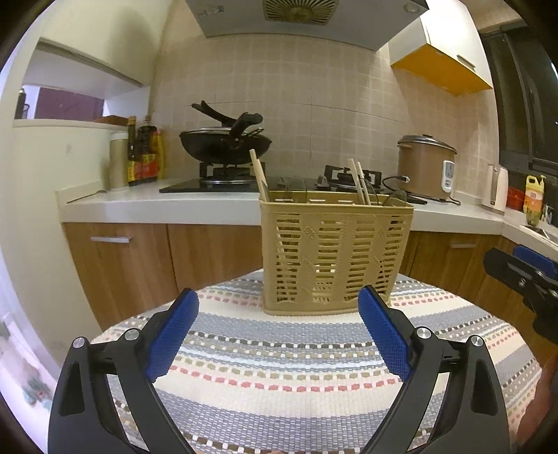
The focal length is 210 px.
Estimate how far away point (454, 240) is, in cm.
46.8
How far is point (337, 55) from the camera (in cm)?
77.7
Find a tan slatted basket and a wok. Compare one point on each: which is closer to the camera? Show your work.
Tan slatted basket: at (328, 246), depth: about 23.0 cm
Wok: at (225, 144), depth: about 54.2 cm
Depths: 23.0 < 54.2
Closer to the camera: tan slatted basket
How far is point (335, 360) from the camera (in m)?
0.192
